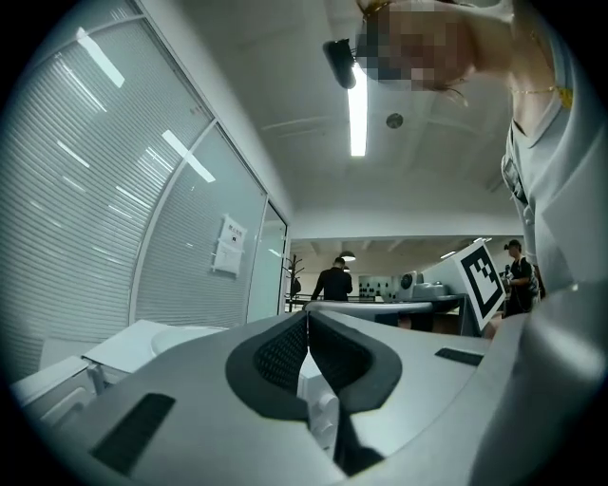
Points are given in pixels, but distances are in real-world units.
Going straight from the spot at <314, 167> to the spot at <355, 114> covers 1.49 meters.
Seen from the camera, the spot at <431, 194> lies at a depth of 2.30 meters.
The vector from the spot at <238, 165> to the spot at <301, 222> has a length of 1.62 meters.
